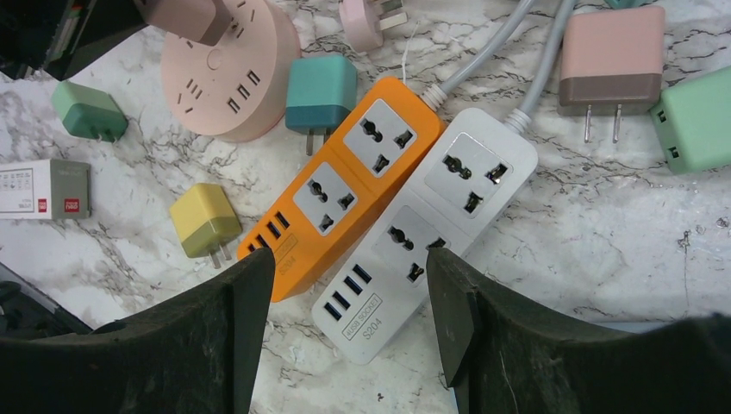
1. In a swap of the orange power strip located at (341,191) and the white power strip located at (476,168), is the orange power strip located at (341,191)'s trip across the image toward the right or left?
right
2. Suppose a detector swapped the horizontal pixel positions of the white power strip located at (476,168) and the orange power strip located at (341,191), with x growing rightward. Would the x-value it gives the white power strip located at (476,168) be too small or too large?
too small
